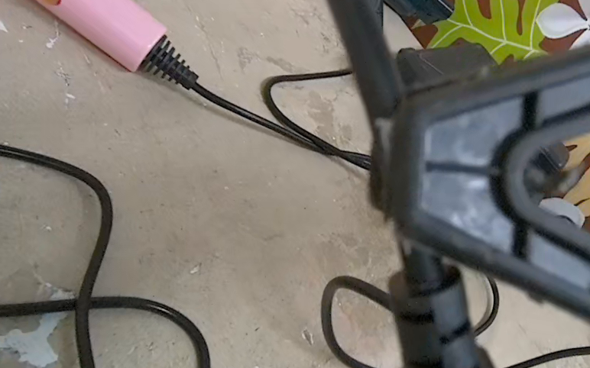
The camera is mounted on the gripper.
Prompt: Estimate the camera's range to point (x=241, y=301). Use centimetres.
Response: 30.0 centimetres

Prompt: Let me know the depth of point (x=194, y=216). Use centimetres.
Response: 31.9 centimetres

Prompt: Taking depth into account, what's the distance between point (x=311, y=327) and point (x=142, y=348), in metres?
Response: 0.092 metres

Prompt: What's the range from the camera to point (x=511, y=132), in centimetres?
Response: 5.6 centimetres

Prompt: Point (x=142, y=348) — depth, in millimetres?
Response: 259 millimetres

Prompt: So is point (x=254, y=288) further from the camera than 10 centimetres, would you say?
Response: Yes

